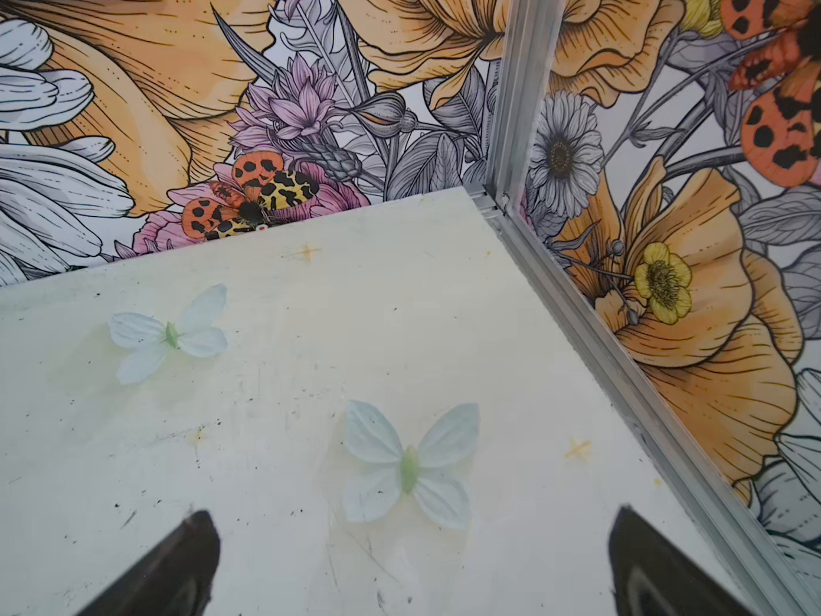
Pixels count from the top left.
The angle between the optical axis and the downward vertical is 40°.
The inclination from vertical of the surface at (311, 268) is 90°.
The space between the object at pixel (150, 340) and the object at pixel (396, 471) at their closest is 12.7cm.
